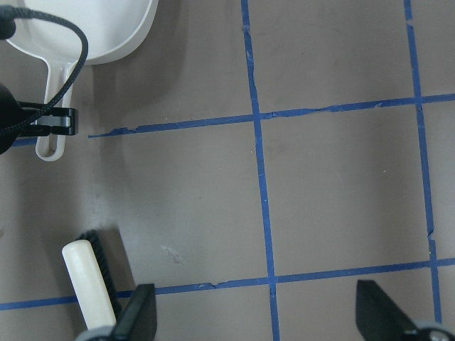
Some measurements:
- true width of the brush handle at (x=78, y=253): 39 mm
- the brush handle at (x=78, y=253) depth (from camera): 437 mm
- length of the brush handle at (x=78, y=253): 118 mm
